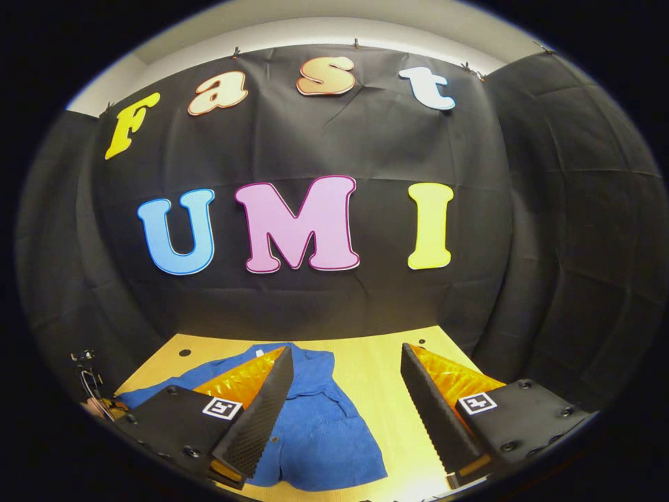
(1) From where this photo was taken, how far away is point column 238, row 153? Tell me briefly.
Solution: It's about 63.4 cm away.
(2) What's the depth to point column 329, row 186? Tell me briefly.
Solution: That's 67.4 cm.
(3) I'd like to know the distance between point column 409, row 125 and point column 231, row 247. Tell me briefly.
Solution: They're about 81.9 cm apart.
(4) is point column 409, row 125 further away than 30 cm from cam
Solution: yes
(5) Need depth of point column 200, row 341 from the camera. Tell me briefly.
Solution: It's roughly 73.6 cm from the lens.
